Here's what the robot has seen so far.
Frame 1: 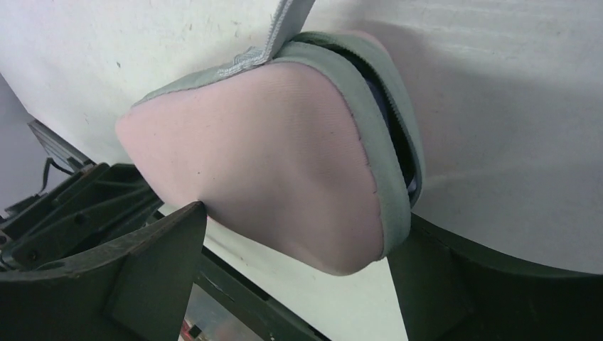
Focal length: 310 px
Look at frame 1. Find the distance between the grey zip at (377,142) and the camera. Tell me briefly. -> It's roughly 8.5 cm from the lens.
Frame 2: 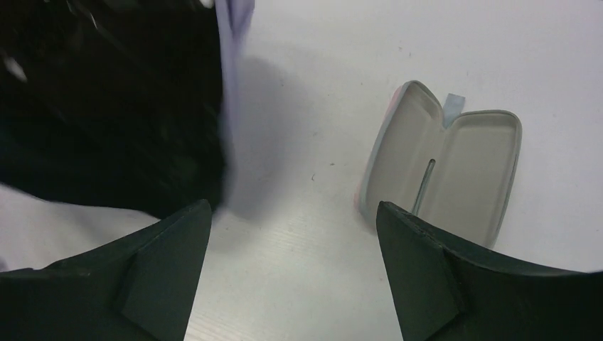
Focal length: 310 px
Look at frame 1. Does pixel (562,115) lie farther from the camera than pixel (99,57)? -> no
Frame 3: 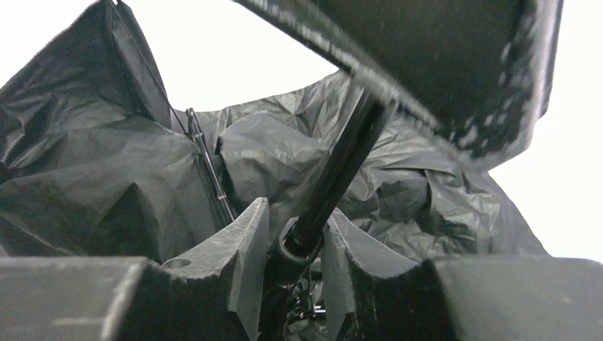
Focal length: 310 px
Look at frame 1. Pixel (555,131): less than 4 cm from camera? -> no
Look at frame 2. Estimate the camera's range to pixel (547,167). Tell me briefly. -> Estimated at 36.5 cm.
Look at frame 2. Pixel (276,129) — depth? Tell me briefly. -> I'd say 40.0 cm.
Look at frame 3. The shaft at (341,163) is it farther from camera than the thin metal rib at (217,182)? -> no
